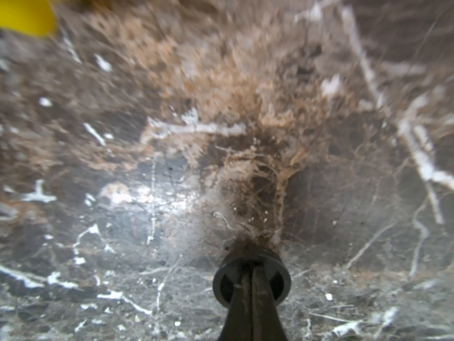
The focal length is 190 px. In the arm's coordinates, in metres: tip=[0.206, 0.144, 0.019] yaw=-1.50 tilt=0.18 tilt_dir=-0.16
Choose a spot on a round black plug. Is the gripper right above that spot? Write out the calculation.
Round black plug: pixel (225, 283)
Where the gripper would land: (252, 260)
Error right in the image ≈ -0.013 m
Error up in the image ≈ -0.001 m
Image right, in the arm's axes = (cos(yaw), sin(yaw)) = (cos(-1.50), sin(-1.50)) = (0.071, -0.997)
Image up, in the arm's axes = (-sin(yaw), cos(yaw)) = (0.997, 0.071)
Move = error right × image right + error up × image up = -0.013 × (0.071, -0.997) + (-0.001) × (0.997, 0.071) = (-0.002, 0.013) m
New position = tip + move = (0.206, 0.144) + (-0.002, 0.013) = (0.204, 0.157) m
Distance to move = √((-0.002)² + 0.013²) = 0.013 m
Lined up (within 0.02 m)? 0.013 < 0.02, so yes
